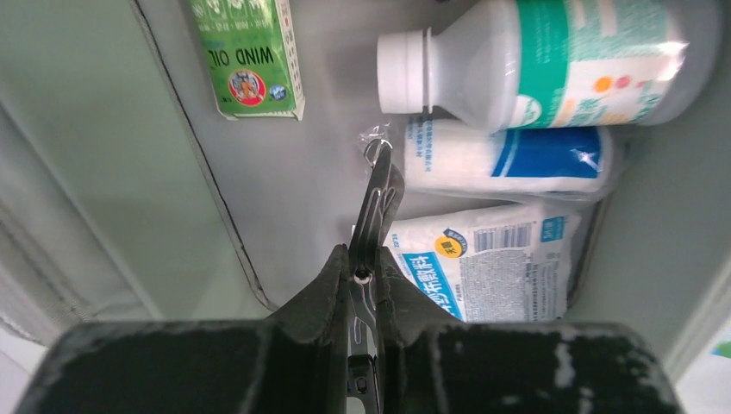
### From where the camera stands, is the white packet near (x=492, y=267) or the green Wind Oil box near (x=250, y=56) closer?
(A) the green Wind Oil box (B) the white packet
A

### In terms of distance to the camera, which is greater: the spot at pixel (x=286, y=203) or the spot at pixel (x=619, y=57)?
(A) the spot at pixel (x=619, y=57) (B) the spot at pixel (x=286, y=203)
B

### Is the spot at pixel (x=218, y=150) nearer to the camera than the spot at pixel (x=558, y=137), or the other way round?
(A) the spot at pixel (x=558, y=137) (B) the spot at pixel (x=218, y=150)
A

### depth of the spot at pixel (x=303, y=17)
(A) 15.0 cm (B) 4.5 cm (C) 6.8 cm (D) 10.1 cm
A

### What distance separates the spot at pixel (x=242, y=309) from the camera?
(A) 10.9 cm (B) 23.5 cm (C) 16.0 cm
B

### What's the straight distance from the green Wind Oil box near (x=250, y=56) over to the spot at pixel (x=286, y=203)?
(A) 17.4 cm (B) 8.5 cm (C) 4.1 cm
B

### From the spot at pixel (x=558, y=137), how far is the white packet near (x=492, y=267)?
(A) 2.6 cm (B) 1.4 cm (C) 4.7 cm (D) 8.6 cm
D

### In three-dimensional space, how far apart are the spot at pixel (x=303, y=17) and the spot at pixel (x=218, y=150)?
(A) 8.1 cm (B) 3.5 cm (C) 12.3 cm (D) 5.3 cm
A

